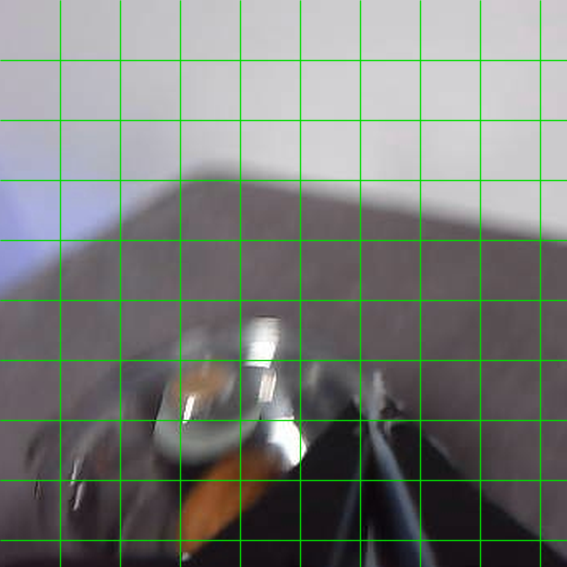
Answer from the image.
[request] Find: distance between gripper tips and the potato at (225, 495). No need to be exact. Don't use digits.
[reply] four hundred three millimetres
